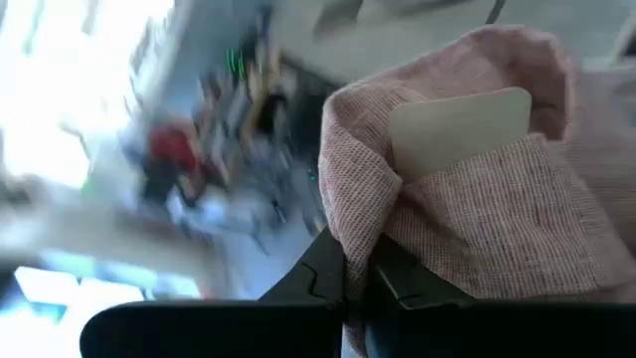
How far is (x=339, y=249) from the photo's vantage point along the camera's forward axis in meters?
0.082

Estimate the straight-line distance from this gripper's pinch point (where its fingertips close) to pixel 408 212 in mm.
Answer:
22

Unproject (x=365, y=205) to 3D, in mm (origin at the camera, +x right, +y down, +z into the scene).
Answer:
(12, 6, 83)

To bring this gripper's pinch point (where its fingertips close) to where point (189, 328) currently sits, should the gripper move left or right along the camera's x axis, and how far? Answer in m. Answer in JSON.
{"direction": "left", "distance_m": 0.024}

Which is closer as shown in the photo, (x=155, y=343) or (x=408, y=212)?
(x=155, y=343)

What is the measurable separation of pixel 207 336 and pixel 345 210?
0.054 metres

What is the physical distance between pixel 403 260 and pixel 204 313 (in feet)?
0.174

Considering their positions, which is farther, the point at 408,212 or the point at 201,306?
the point at 408,212

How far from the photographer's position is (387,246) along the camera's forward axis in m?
0.084

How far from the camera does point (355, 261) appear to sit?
0.265 feet

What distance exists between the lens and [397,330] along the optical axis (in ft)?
0.199

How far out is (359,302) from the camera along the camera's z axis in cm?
8.3

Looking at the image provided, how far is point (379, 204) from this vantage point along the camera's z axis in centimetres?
8.4

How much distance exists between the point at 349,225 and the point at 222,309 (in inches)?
2.05

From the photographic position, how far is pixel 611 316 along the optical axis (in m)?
0.035

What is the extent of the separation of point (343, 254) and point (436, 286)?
0.079ft

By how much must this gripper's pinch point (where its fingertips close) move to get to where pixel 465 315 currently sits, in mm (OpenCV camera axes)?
(7, -3, -71)

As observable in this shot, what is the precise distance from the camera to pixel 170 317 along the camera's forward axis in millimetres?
34

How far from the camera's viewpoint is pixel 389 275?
68mm

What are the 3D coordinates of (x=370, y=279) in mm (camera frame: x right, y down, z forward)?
(12, 23, 76)

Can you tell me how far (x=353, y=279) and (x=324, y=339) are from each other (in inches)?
1.85

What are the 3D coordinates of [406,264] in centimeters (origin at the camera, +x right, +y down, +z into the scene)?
(2.0, 1.9, 7.4)
